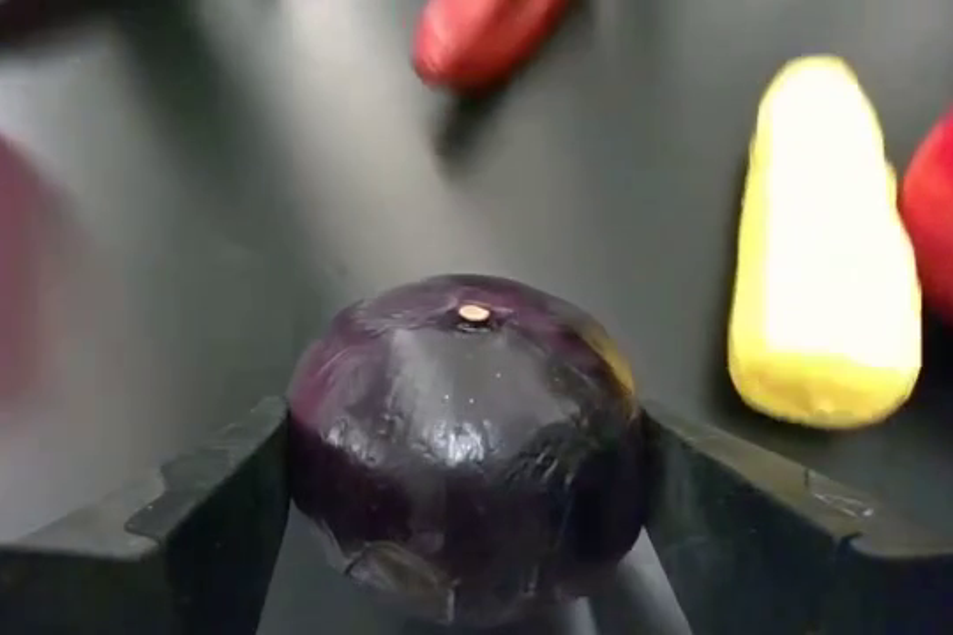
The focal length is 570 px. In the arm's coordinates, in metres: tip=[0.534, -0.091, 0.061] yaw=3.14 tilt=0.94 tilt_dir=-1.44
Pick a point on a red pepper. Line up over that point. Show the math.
Red pepper: pixel (479, 37)
Going straight down, the gripper lands at: (463, 422)
Gap right in the picture ≈ 0.013 m
Gap up in the picture ≈ 0.173 m
Picture right, in the arm's axes = (cos(yaw), sin(yaw)) = (cos(3.14), sin(3.14)) = (-1.000, 0.002)
Picture up, in the arm's axes = (-sin(yaw), cos(yaw)) = (-0.002, -1.000)
Move = gap right × picture right + gap up × picture up = 0.013 × (-1.000, 0.002) + 0.173 × (-0.002, -1.000) = (-0.013, -0.173) m
Target = tip + move = (0.534, -0.091) + (-0.013, -0.173) = (0.521, -0.264) m
Distance to move = √((-0.013)² + (-0.173)²) = 0.173 m
Lined up already (within 0.02 m)? 0.173 ≥ 0.02, so no
